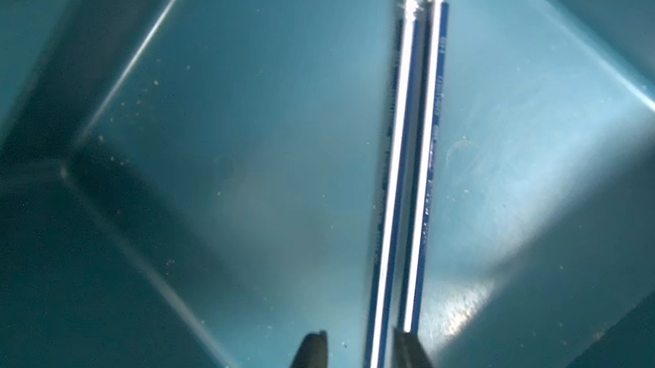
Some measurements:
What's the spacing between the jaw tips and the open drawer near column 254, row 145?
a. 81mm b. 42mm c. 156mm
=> a
